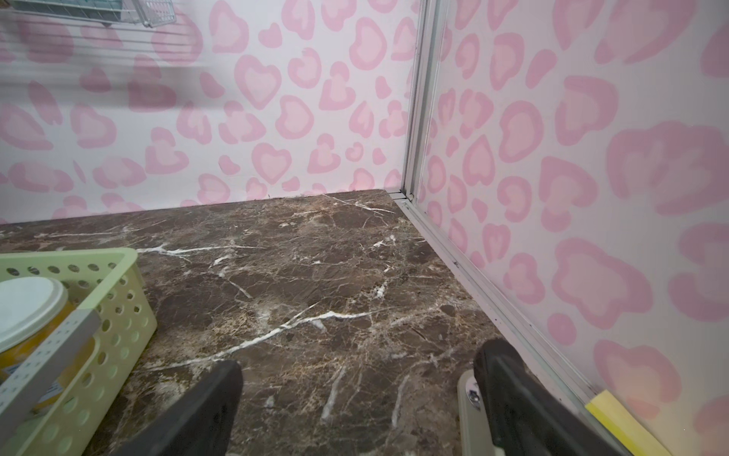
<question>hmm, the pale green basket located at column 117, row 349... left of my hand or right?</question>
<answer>Left.</answer>
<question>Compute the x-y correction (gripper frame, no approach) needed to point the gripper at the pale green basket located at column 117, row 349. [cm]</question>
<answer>19.3 cm to the left, then 8.1 cm down.</answer>
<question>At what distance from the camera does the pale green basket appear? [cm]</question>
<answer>About 20.0 cm.</answer>
